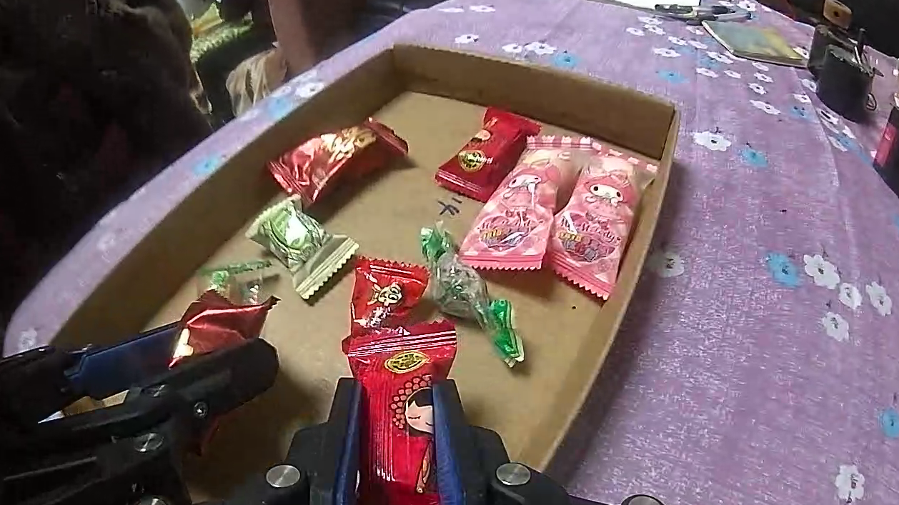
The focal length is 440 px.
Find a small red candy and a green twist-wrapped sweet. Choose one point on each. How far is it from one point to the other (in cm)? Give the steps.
Small red candy: at (385, 297), depth ≈ 16.9 cm
Green twist-wrapped sweet: at (464, 290), depth ≈ 16.3 cm
Gap across the image ≈ 3.0 cm
Depth gap = 16.9 - 16.3 = 0.6 cm
Distance = √(gap across the image² + depth gap²) = √(3.0² + 0.6²) = 3.1 cm
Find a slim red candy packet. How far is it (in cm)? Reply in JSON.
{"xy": [399, 429], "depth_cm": 10.8}
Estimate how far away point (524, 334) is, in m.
0.166
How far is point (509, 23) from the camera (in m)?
0.354
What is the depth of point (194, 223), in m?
0.220
